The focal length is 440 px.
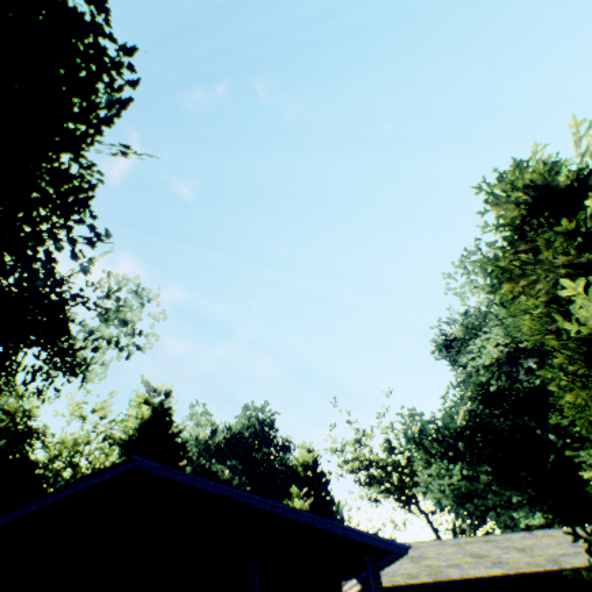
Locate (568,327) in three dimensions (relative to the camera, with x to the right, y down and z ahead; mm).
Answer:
(5251, 663, 8578)

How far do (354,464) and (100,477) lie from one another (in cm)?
4788

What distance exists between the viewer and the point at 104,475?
8.95m

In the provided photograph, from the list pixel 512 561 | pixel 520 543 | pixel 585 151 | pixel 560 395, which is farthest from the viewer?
pixel 520 543

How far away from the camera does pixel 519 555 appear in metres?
16.9

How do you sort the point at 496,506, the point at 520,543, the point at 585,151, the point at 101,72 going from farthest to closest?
the point at 496,506
the point at 520,543
the point at 101,72
the point at 585,151

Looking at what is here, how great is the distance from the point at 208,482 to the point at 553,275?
8.95 metres

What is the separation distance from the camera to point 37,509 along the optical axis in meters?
8.46

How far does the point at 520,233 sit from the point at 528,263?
6.19 ft

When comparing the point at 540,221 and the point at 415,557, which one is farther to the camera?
the point at 415,557

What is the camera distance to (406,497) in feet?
158

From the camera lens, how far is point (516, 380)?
29.5m

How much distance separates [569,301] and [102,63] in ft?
48.6

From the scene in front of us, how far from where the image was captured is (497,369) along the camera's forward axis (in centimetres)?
3014

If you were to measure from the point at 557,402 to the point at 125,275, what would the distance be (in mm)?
23413

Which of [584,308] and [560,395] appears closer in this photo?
[584,308]

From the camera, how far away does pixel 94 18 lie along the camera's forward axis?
15.2 metres

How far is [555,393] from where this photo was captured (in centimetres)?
892

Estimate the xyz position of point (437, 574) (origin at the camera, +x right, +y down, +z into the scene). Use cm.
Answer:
(500, 1000, 1493)

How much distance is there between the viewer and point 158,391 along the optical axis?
4130 centimetres

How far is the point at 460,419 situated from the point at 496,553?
597 inches

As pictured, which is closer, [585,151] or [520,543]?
[585,151]

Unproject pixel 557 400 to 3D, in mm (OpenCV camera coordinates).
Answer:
(5294, 2188, 8886)
